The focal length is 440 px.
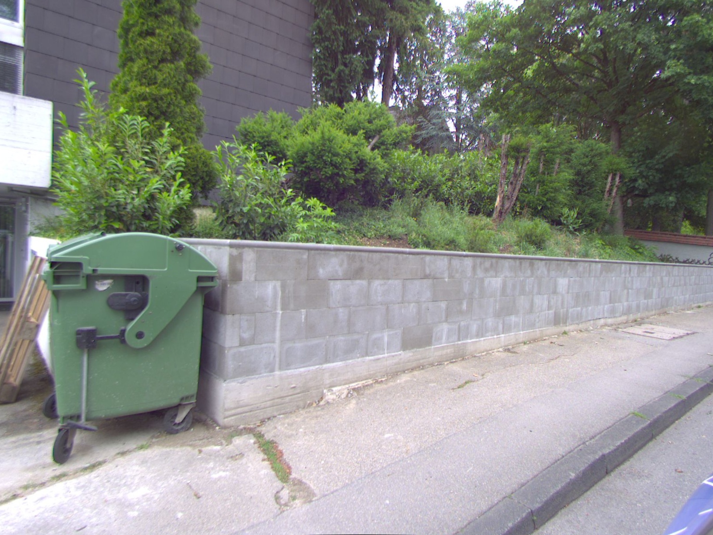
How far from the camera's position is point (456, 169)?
449 inches

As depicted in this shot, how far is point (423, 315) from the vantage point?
493 centimetres

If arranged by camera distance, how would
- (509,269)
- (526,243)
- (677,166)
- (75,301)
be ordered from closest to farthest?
(75,301) → (509,269) → (526,243) → (677,166)

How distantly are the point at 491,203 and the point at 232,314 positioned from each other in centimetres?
961

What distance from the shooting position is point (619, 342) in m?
6.64

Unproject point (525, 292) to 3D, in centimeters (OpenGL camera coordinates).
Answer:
(242, -34, -630)

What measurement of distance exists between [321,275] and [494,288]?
9.22 ft

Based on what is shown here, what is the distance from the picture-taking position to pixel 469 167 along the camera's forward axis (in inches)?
466

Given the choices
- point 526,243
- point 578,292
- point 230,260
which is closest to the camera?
point 230,260

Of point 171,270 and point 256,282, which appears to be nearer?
point 171,270

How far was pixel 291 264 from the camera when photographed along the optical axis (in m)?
3.78

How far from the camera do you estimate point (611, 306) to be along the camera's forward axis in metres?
8.38

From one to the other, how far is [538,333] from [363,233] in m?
3.03

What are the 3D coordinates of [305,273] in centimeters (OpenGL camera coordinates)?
(-44, -5, -388)

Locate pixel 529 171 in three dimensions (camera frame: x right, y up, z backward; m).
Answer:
(4.85, 2.58, -12.27)

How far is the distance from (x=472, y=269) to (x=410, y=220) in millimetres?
2392

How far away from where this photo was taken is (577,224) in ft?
42.1

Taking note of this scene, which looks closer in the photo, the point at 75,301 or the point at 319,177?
the point at 75,301

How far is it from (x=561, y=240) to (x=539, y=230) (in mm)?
1865

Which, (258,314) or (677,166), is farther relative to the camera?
(677,166)

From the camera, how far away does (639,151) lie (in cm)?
1675

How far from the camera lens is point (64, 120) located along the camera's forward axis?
423 centimetres

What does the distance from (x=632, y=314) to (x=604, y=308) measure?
1.46m
